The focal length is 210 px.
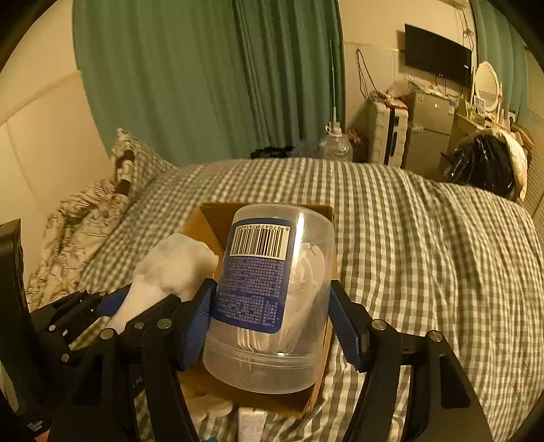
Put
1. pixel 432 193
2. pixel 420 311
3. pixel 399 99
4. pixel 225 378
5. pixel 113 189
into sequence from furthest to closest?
1. pixel 399 99
2. pixel 113 189
3. pixel 432 193
4. pixel 420 311
5. pixel 225 378

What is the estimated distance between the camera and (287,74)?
159.5cm

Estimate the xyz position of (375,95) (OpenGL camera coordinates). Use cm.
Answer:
(91.9, 116.9, -141.1)

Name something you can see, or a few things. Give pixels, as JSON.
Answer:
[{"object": "clear plastic jar", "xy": [272, 292]}]

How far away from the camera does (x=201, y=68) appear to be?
110.5cm

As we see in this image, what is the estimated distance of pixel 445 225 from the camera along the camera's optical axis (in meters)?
0.318

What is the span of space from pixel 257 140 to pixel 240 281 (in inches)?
87.08

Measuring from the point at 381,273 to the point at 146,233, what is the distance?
1.602 ft

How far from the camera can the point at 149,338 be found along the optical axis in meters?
0.057

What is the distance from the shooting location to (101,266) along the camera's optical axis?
358mm

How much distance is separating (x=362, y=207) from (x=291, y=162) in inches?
9.52

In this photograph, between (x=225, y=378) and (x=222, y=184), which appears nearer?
(x=225, y=378)

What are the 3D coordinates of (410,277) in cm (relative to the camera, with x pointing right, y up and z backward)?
(21.0, -7.5, -26.0)

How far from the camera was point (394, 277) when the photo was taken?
0.899 ft

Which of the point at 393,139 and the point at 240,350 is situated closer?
the point at 240,350

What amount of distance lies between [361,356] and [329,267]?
4.9 cm

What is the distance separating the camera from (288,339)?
3.11 inches

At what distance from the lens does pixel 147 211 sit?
0.485m
